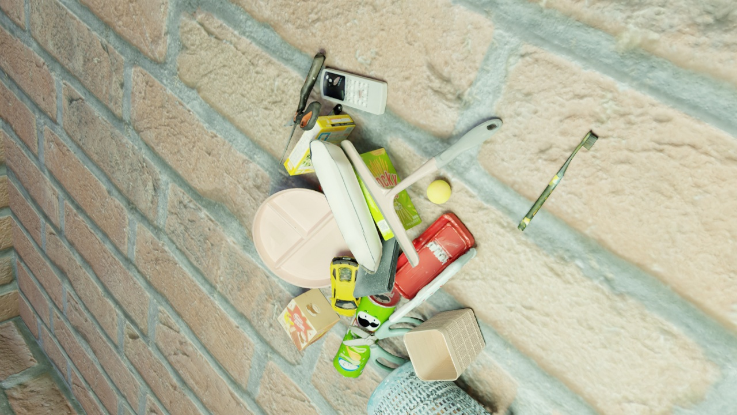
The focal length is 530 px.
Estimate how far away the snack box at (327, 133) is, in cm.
101.2
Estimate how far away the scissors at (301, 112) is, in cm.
99.7
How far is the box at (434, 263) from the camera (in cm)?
92.2
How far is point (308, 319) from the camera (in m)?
1.15
